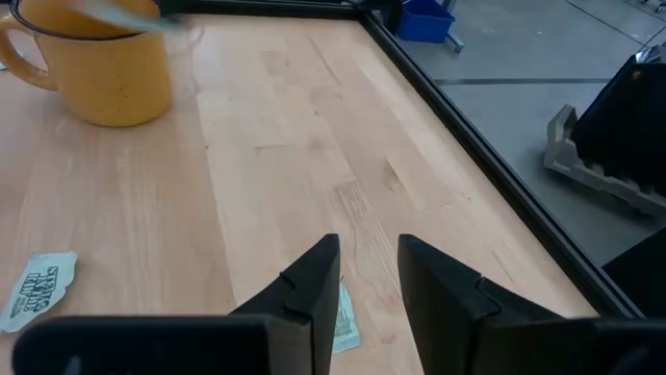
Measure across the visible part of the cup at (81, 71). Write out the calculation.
True span ≈ 9.1 cm
Endpoints: (68, 108), (99, 22)
Apparent span = √((99 - 68)² + (108 - 22)²) = 91 px
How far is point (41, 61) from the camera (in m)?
0.37
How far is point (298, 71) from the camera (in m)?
0.46
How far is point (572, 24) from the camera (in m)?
3.82
